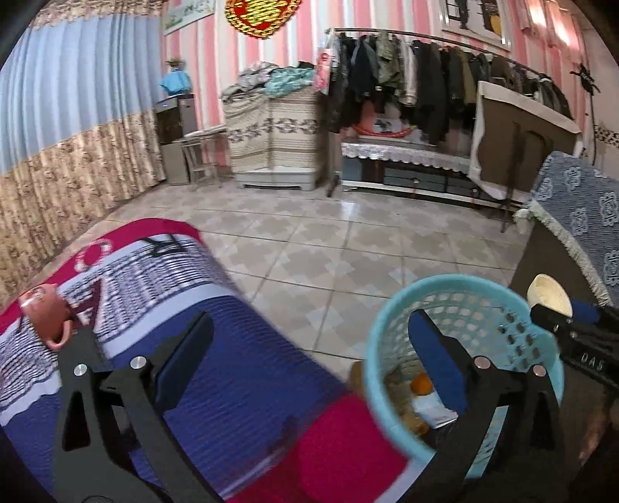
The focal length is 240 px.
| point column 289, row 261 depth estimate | 4 ft. |
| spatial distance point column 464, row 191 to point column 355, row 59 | 4 ft. |
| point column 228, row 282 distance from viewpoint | 1 ft. |
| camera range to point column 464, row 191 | 5 ft. |
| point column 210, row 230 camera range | 5 ft. |
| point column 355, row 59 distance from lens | 4 ft. |
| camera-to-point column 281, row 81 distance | 5 ft. |
